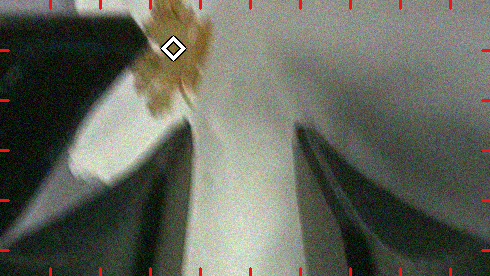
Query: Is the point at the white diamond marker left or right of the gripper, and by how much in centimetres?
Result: I'd say 2.4cm to the left.
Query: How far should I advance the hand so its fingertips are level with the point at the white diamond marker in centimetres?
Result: Around 3.3cm forward.
